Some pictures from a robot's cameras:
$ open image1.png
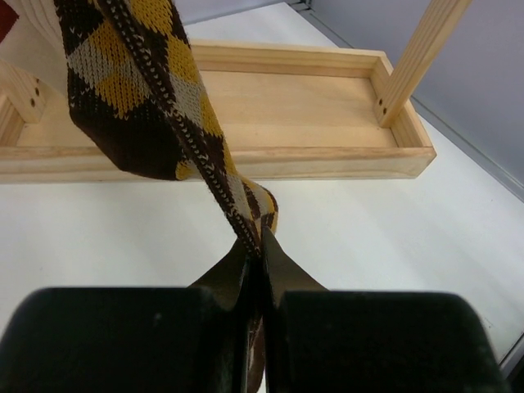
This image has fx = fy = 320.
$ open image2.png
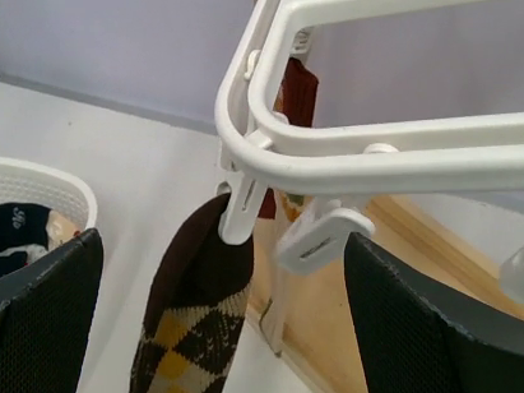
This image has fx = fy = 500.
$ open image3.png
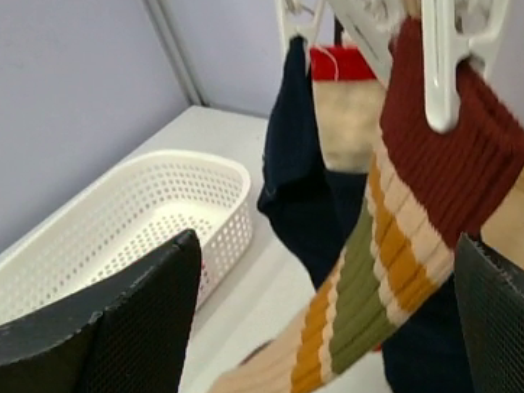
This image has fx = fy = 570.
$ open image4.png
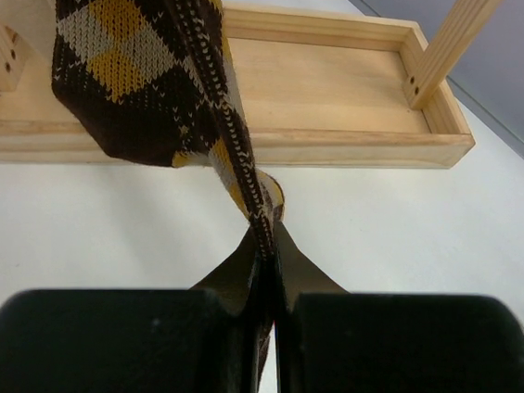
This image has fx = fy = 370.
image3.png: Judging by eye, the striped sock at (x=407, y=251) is eighteen centimetres from the camera.
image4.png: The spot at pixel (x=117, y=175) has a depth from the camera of thirty-nine centimetres.
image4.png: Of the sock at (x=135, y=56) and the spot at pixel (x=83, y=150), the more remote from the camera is the spot at pixel (x=83, y=150).
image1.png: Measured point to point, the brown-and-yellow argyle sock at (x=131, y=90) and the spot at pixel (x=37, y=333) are eleven centimetres apart.
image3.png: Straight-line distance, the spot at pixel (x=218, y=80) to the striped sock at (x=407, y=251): eighty-nine centimetres.
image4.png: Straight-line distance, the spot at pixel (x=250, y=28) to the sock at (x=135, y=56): forty-four centimetres.
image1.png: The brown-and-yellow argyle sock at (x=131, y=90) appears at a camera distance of twelve centimetres.
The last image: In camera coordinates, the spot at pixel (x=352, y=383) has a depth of three centimetres.
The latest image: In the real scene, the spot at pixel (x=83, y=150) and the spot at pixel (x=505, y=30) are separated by sixty-one centimetres, point to point.
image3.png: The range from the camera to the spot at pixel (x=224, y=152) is ninety-two centimetres.
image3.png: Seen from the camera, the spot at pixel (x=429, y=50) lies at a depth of sixteen centimetres.
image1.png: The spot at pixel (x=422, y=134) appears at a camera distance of forty-five centimetres.
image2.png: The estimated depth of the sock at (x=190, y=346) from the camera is twenty centimetres.
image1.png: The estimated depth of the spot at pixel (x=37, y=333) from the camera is three centimetres.
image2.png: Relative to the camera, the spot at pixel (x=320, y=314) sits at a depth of fifty-seven centimetres.
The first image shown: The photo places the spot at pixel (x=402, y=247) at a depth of forty-one centimetres.
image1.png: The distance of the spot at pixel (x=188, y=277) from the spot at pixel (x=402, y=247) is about twenty-seven centimetres.
